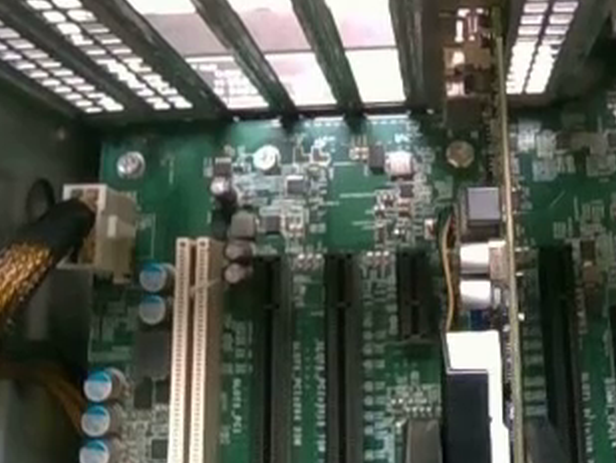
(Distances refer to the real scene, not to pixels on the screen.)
- Euclidean the spot at pixel (100, 330)–the spot at pixel (22, 388): 2.7 cm.
- Euclidean the spot at pixel (587, 136)–the spot at pixel (2, 404): 17.4 cm.
- Euclidean the spot at pixel (575, 430)–the spot at pixel (551, 82): 9.6 cm.
- depth at the spot at pixel (22, 388): 22.1 cm.
